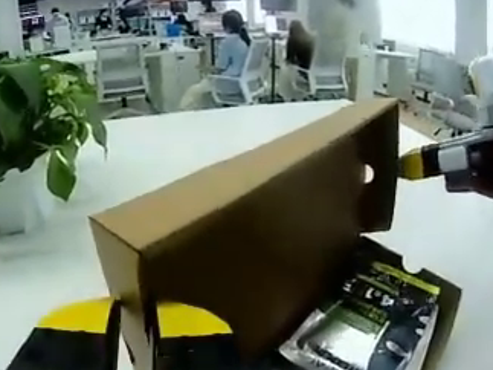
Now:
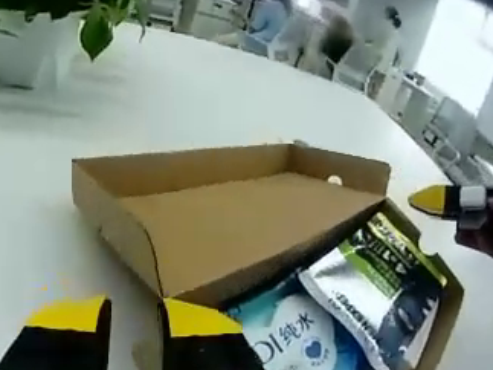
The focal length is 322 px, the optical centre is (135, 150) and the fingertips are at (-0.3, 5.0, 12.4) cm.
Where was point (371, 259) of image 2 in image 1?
[353, 305]
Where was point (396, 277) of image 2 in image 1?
[381, 312]
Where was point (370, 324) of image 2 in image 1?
[357, 367]
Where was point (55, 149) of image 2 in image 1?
[57, 286]
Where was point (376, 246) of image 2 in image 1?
[358, 289]
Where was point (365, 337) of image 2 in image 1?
out of view
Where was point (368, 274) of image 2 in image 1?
[351, 321]
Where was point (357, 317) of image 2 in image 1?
[343, 365]
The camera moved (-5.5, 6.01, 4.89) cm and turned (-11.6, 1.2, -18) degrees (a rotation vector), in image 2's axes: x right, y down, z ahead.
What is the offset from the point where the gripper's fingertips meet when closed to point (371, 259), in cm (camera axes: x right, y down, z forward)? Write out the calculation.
In image 1: (353, 305)
Lens distortion: too large to triangulate
Depth by eye ≈ 22.1 cm
Right of the camera ≈ 21.3 cm
Down from the camera ≈ 9.8 cm
From the fingertips = (right, down, depth) − fingertips = (21.3, 9.8, 22.1) − (-0.3, 5.0, 12.4) = (21.6, 4.8, 9.7) cm
Between the fingers? no
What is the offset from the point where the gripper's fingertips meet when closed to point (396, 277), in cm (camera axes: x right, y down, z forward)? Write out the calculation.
In image 1: (381, 312)
Lens distortion: too large to triangulate
Depth by eye ≈ 20.0 cm
Right of the camera ≈ 23.2 cm
Down from the camera ≈ 11.3 cm
From the fingertips = (right, down, depth) − fingertips = (23.2, 11.3, 20.0) − (-0.3, 5.0, 12.4) = (23.5, 6.3, 7.6) cm
Between the fingers? no
